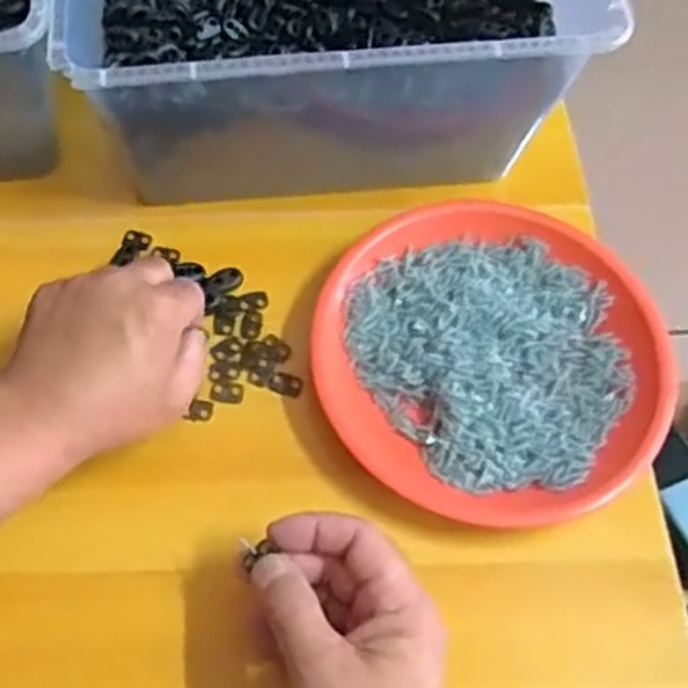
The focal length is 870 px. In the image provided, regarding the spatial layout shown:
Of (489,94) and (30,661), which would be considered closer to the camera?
(30,661)

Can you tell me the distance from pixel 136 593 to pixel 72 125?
30.0 centimetres

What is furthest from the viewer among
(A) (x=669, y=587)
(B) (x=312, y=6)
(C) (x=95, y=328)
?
(B) (x=312, y=6)

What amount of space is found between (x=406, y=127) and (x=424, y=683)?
30.7 cm

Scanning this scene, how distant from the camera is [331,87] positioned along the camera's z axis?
47.8cm

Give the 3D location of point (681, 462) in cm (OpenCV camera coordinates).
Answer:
(27.6, 9.7, 75.2)

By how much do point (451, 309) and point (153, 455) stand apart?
0.625 feet

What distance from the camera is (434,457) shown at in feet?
1.586

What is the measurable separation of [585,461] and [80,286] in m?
0.283

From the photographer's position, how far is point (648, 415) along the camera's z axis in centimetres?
49.0

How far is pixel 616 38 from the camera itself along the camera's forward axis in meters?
0.452

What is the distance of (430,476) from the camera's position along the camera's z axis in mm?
474

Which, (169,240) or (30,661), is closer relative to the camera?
(30,661)

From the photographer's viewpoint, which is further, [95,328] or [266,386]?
[266,386]

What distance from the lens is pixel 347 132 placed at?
517mm

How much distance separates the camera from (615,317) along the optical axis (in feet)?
1.722

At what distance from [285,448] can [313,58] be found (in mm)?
213

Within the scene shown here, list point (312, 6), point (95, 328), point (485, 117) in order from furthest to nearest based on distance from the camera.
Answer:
point (312, 6) → point (485, 117) → point (95, 328)

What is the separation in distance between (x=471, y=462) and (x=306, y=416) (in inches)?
3.73

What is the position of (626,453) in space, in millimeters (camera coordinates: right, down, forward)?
(148, 57, 482)

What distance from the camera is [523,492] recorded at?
1.560 ft

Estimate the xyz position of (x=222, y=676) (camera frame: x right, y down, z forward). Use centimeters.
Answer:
(-6.1, 16.4, 43.1)

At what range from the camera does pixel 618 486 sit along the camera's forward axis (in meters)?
0.476
